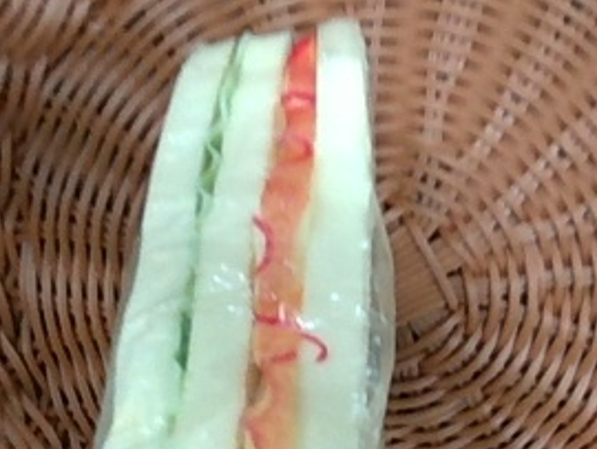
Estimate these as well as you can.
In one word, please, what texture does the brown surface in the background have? Woven
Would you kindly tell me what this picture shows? A sandwich in clear plastic wrap, with green and orange-red fillings between slices of white bread, lies in a brown wicker basket.
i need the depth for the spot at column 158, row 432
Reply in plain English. The camera depth at the spot at column 158, row 432 is 6.3 inches.
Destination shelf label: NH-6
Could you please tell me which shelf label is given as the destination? The destination shelf label is NH-6.
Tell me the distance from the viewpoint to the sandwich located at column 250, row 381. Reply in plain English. The photo places the sandwich located at column 250, row 381 at a depth of 6.5 inches.
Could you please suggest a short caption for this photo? Wrapped sandwich in a wicker basket
